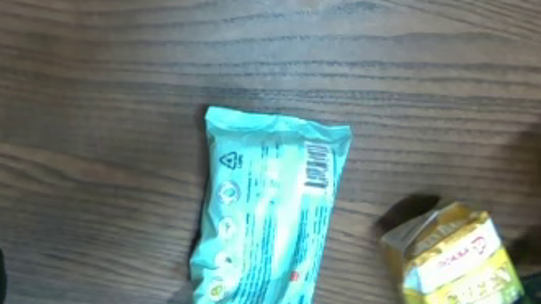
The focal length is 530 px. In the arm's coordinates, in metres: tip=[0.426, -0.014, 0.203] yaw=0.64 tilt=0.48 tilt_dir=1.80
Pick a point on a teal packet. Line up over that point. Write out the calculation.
Teal packet: pixel (277, 154)
Going straight down, the gripper lands at: (197, 129)
Gap right in the image ≈ 0.041 m
Gap up in the image ≈ -0.012 m
Image right, in the arm's axes = (cos(yaw), sin(yaw)) = (cos(0.64), sin(0.64)) = (0.802, 0.597)
Image up, in the arm's axes = (-sin(yaw), cos(yaw)) = (-0.597, 0.802)
Move = gap right * image right + gap up * image up = 0.041 * (0.802, 0.597) + (-0.012) * (-0.597, 0.802) = (0.040, 0.015) m
Goal = tip + move = (0.426, -0.014) + (0.040, 0.015) = (0.466, 0.001) m
Distance to move = sqrt(0.040^2 + 0.015^2) = 0.043 m
Lined up to begin with (within 0.02 m)? 0.043 >= 0.02, so no
